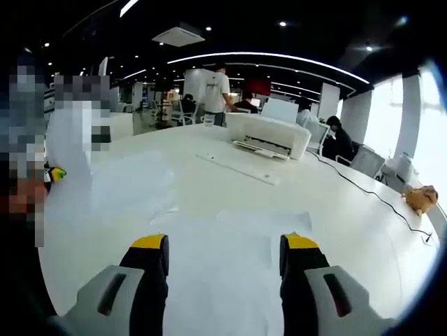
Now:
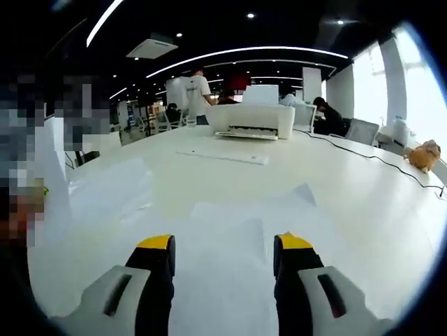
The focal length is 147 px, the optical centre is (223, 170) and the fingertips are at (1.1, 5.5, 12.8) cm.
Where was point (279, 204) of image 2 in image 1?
[282, 225]
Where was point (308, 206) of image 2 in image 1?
[305, 230]
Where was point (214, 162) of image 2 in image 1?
[231, 174]
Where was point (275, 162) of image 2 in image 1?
[285, 184]
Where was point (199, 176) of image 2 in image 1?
[218, 187]
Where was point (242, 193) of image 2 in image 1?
[254, 211]
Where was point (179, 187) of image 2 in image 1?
[200, 195]
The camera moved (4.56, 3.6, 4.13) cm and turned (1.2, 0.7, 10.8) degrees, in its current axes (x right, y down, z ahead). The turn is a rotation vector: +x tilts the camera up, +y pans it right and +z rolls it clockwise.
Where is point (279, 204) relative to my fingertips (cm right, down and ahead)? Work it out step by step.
In image 1: (282, 225)
Lens distortion: too large to triangulate
Depth by eye ~ 21.0 cm
Right of the camera ~ 8.4 cm
Down from the camera ~ 5.2 cm
From the fingertips = (right, down, depth) - fingertips = (8.4, 5.2, 21.0) - (1.1, 5.5, 12.8) = (7.3, -0.3, 8.2) cm
Would closing now pinch that exact spot? no
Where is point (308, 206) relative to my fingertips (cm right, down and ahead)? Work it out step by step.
In image 1: (305, 230)
Lens distortion: too large to triangulate
Depth by eye ~ 19.5 cm
Right of the camera ~ 13.0 cm
Down from the camera ~ 5.6 cm
From the fingertips = (right, down, depth) - fingertips = (13.0, 5.6, 19.5) - (1.1, 5.5, 12.8) = (11.9, 0.1, 6.7) cm
Would closing now pinch that exact spot? no
